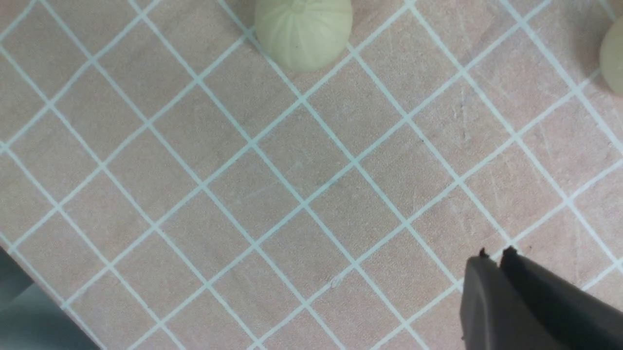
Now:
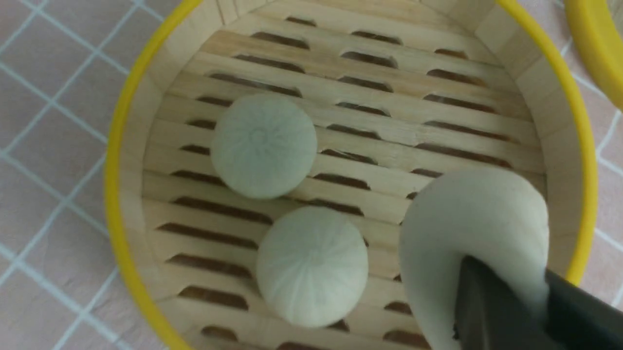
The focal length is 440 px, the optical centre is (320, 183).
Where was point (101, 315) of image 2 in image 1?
out of view
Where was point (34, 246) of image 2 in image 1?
out of view
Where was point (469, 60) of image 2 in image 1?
out of view
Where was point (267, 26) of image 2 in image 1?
out of view
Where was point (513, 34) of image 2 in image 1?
out of view
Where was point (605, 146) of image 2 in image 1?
out of view
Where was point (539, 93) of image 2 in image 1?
out of view
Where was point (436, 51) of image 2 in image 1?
out of view
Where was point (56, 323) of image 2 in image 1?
out of view
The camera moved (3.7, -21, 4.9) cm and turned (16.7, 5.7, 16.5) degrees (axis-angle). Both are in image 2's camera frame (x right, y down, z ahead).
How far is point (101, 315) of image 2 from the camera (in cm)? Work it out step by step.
Match in image 1: out of view, so can't triangulate
Estimated depth ~ 24.3 cm
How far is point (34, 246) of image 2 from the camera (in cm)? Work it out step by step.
Match in image 1: out of view, so can't triangulate
Estimated depth ~ 25.0 cm
